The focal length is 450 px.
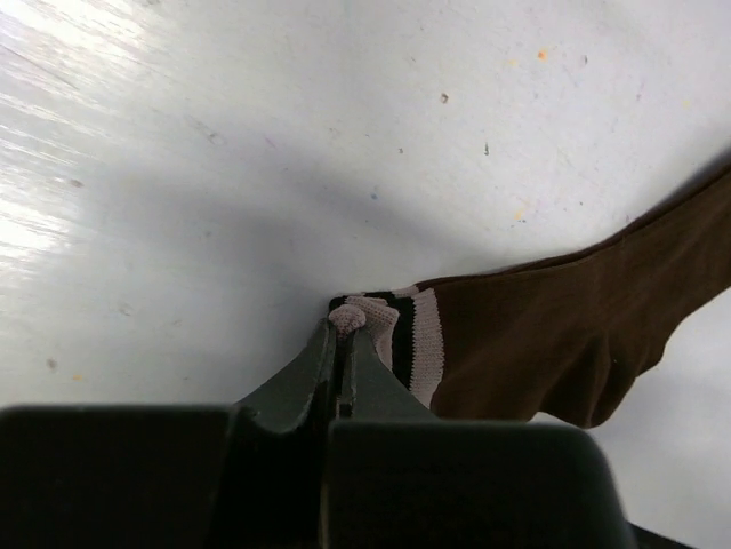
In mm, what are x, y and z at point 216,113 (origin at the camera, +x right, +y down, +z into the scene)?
(-40, -44, 121)

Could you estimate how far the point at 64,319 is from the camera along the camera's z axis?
0.397 feet

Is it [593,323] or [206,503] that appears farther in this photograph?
[593,323]

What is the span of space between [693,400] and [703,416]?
2.5 cm

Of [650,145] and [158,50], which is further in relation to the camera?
[650,145]

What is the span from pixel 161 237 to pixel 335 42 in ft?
0.244

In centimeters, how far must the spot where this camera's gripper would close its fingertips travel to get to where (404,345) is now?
2.6

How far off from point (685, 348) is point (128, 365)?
0.297 m

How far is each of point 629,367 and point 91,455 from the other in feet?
0.849

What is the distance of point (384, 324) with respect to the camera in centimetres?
15.6

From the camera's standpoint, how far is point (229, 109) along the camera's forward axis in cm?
12.2

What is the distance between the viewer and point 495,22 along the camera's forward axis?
0.484 feet

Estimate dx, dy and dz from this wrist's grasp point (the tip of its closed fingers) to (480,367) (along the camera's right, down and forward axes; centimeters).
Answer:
(5.5, 2.1, 4.1)

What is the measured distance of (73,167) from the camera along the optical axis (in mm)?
111

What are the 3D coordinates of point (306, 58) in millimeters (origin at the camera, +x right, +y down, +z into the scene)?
(-16, -62, 126)

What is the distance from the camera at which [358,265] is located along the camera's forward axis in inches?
6.08

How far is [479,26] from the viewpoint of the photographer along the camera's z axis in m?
0.146

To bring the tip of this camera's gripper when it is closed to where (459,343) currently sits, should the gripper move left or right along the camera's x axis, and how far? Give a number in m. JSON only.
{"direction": "right", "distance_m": 0.044}

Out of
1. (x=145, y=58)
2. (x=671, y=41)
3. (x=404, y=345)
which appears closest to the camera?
(x=145, y=58)

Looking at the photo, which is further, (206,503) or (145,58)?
(145,58)

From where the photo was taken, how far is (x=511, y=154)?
167mm

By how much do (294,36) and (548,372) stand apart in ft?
0.579

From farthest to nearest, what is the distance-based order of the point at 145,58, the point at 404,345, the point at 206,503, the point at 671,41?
1. the point at 671,41
2. the point at 404,345
3. the point at 145,58
4. the point at 206,503

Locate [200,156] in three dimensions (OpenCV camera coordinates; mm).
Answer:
(-45, -33, 123)

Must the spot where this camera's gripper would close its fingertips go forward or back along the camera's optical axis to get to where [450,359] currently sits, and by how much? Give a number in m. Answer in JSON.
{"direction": "forward", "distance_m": 0.026}

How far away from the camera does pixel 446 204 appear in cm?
16.2
